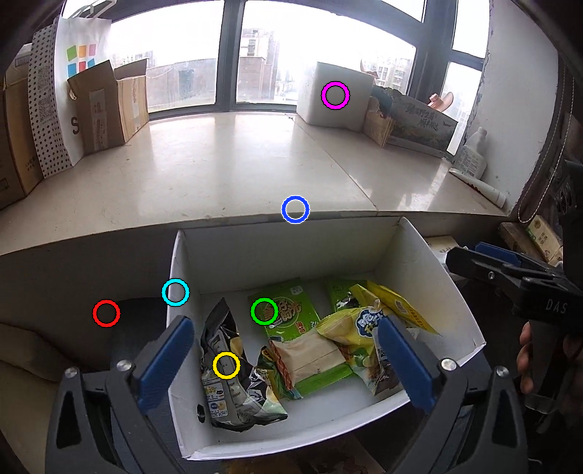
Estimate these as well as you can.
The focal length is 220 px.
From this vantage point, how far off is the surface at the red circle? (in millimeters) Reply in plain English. Depth: 268 millimeters.
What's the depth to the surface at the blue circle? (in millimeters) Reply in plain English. Depth: 243 millimeters.
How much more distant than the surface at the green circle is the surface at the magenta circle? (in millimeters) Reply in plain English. 185 millimeters more distance.
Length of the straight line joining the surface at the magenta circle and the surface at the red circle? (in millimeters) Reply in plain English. That's roughly 679 millimeters.
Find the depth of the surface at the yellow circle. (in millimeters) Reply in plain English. Roughly 160 millimeters.
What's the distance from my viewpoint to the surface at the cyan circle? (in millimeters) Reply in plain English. I'd estimate 172 millimeters.
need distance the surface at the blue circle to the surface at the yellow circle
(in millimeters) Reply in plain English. approx 171 millimeters
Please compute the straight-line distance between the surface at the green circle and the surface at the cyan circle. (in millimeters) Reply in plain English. It's about 128 millimeters.
